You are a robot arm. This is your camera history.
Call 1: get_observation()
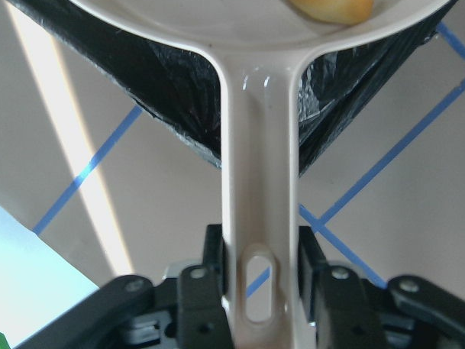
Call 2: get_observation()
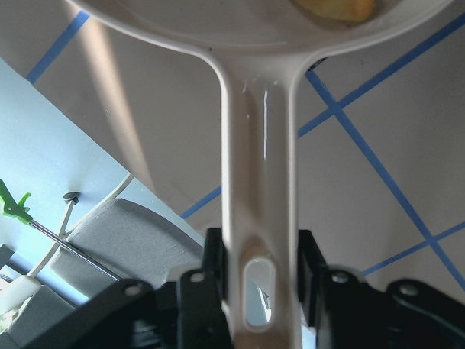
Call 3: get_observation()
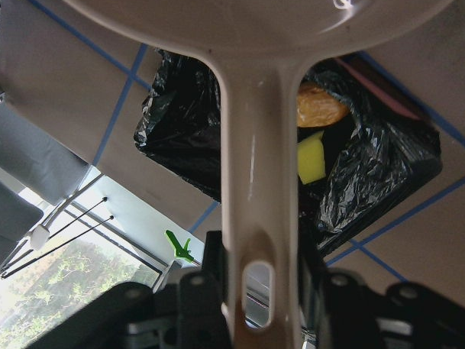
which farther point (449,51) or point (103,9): point (449,51)
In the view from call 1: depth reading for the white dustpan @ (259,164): 147 millimetres
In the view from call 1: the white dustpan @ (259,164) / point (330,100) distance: 185 millimetres
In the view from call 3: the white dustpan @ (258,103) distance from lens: 143 millimetres
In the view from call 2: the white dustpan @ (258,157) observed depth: 143 millimetres
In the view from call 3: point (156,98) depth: 477 millimetres
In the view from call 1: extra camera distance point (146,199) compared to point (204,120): 93 millimetres
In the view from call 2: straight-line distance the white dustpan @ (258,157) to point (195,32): 72 millimetres
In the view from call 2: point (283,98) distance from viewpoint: 142 millimetres
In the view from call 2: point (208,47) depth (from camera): 142 millimetres
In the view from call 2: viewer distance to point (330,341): 81 millimetres
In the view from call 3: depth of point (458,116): 434 millimetres
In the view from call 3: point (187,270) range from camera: 112 millimetres
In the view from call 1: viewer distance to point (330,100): 305 millimetres
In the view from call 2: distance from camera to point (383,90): 362 millimetres
